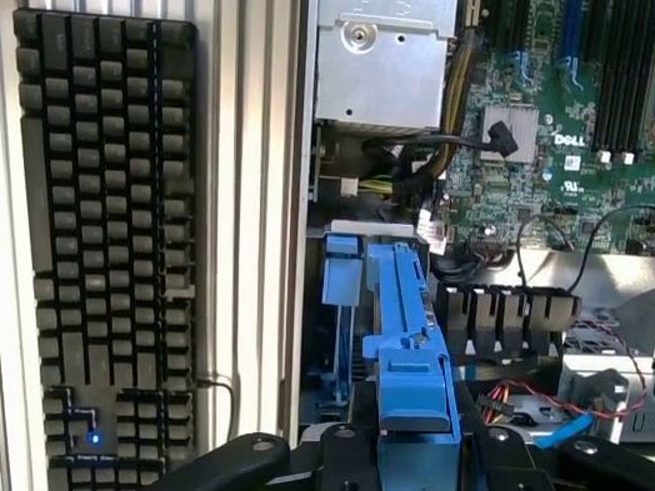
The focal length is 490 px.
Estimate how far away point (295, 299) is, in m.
0.256
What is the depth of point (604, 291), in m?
0.448
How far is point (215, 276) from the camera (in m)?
0.423
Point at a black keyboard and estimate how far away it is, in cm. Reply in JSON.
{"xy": [106, 81], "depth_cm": 35.4}
